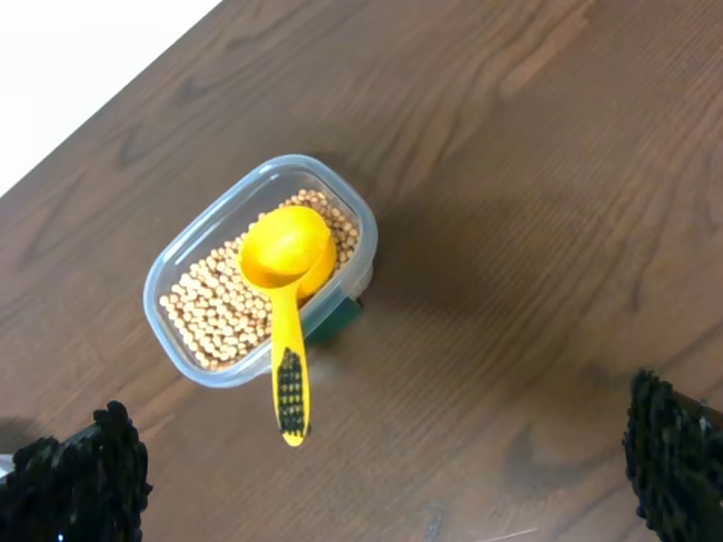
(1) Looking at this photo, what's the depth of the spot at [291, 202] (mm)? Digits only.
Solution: 368
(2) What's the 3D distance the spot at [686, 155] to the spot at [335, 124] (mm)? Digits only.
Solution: 280
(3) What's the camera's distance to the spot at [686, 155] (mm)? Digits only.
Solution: 340
